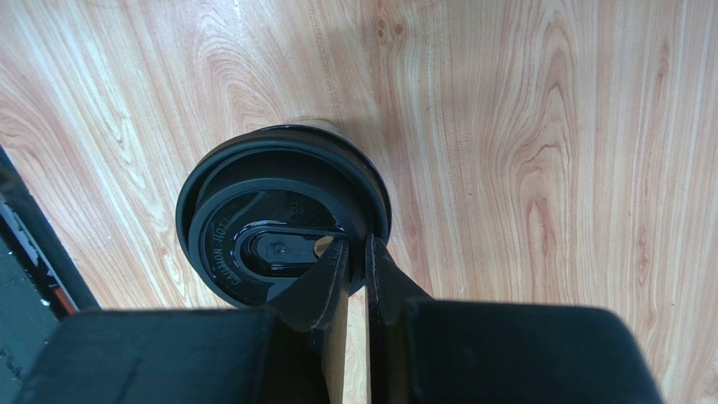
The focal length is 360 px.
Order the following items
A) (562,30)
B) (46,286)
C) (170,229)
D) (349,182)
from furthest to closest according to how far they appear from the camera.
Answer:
(46,286)
(170,229)
(562,30)
(349,182)

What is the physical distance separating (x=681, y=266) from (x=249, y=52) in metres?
0.37

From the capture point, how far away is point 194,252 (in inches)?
5.63

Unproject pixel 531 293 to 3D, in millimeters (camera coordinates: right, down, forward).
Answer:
(147, 77, 299)

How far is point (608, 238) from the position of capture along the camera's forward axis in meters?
0.28

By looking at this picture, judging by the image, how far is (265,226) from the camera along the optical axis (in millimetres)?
139

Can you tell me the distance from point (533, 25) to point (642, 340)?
0.29m

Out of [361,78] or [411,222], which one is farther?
[411,222]

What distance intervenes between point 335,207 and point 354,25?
0.14m

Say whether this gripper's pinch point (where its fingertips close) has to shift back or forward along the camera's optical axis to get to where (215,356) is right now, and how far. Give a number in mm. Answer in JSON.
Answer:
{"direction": "back", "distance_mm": 118}

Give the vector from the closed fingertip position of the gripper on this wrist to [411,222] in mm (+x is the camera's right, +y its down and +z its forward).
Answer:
(43, -1, 123)

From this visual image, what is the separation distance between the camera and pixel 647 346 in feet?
1.06

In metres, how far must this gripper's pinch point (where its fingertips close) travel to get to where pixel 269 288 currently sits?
0.04

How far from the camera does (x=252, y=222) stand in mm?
140

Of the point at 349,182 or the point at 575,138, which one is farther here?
the point at 575,138

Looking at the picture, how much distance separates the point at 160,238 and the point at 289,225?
18.5 cm

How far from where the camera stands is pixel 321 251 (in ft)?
0.49

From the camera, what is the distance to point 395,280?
94 millimetres

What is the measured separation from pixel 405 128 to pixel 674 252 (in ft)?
0.79

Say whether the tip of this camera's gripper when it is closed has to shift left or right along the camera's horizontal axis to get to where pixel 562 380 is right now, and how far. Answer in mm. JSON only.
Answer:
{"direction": "right", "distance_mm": 18}

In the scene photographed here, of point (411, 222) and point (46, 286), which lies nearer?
point (411, 222)

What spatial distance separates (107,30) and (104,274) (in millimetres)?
185

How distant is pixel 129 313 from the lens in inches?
1.35

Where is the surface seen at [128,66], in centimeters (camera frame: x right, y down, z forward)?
(-14.5, -8.6, 22.9)

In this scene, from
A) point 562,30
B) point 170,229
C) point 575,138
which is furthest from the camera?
point 170,229

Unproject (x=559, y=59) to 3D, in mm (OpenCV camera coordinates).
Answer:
(131, -90, 230)

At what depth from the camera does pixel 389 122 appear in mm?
244
